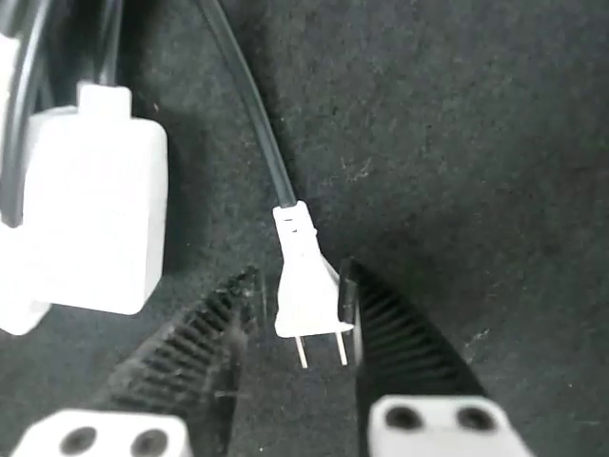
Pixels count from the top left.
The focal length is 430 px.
What's the camera depth reading for the white two-prong plug seen at 306,297? Give it in millimeters. Roughly is fine. Format: JSON
Answer:
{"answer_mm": 122}
How far is the spot at 68,262 from me, looking through this camera? Give it in millimeters. Roughly is fine. Format: JSON
Answer:
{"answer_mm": 107}
How far off is the white socket block seen at 90,224 from whoever took this picture? Give it in millimeters. Roughly is fine. Format: JSON
Answer:
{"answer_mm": 103}
Which of the spot at 572,421 and the spot at 69,277 is at the greater distance from the camera? Format: JSON
Answer:
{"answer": "spot at 572,421"}
What is the Euclidean distance between the white socket block seen at 90,224 and the white two-prong plug seen at 306,297? Give it in millimeters. Roughly is fine. Format: JSON
Answer:
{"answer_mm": 59}
Can you tell how far the spot at 105,237 is from the camera? Give it in millimeters. Roughly is fine. Format: JSON
Answer:
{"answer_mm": 104}
